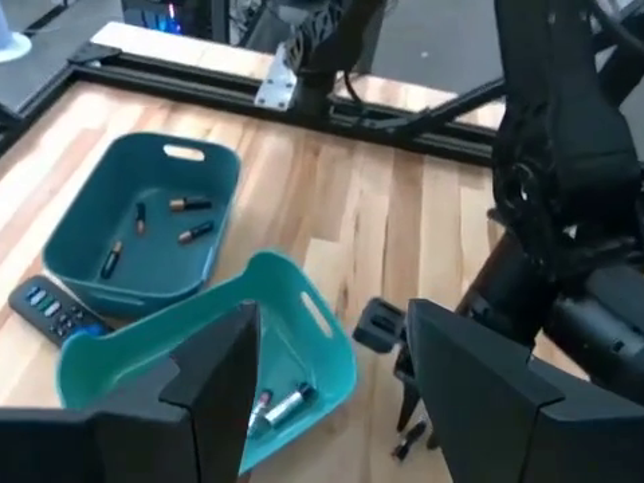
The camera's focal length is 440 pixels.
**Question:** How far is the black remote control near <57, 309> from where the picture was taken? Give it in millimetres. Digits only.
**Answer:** 399

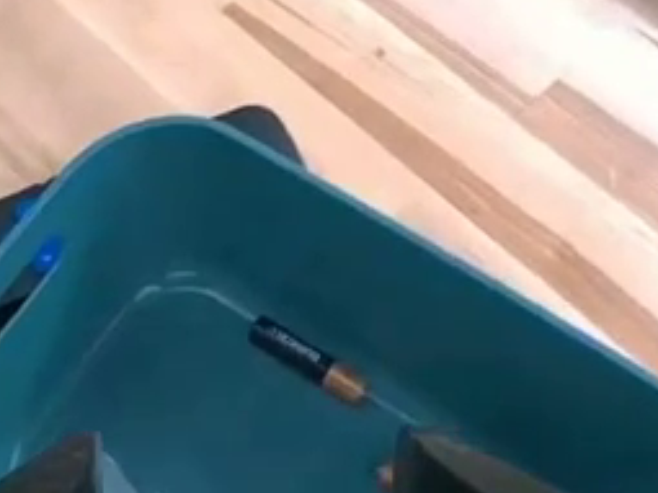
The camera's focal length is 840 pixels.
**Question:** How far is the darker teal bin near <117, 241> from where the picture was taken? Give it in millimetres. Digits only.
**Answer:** 261

